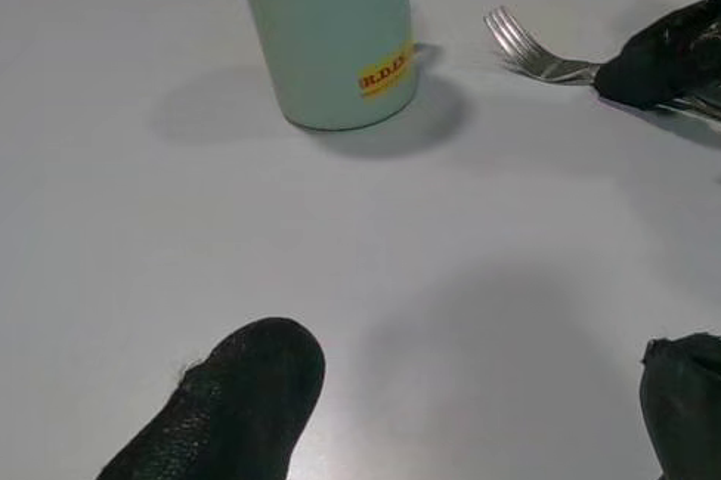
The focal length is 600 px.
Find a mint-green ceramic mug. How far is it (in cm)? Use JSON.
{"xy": [328, 5], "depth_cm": 25.1}
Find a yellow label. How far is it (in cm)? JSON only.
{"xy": [384, 74], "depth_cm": 29.1}
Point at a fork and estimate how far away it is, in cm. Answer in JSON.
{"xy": [526, 55], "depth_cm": 32.9}
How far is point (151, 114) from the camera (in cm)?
31.0
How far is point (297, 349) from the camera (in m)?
0.094
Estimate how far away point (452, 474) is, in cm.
18.0
